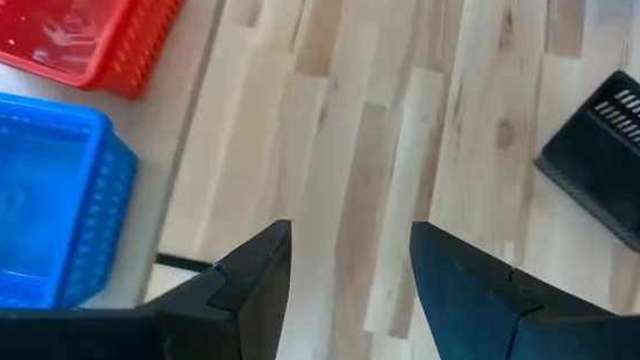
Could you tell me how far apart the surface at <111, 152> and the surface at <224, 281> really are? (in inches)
around 6.7 in

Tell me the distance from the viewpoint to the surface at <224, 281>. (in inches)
around 2.7 in

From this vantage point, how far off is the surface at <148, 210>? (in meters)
around 0.242 m

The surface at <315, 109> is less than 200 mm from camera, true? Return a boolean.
false

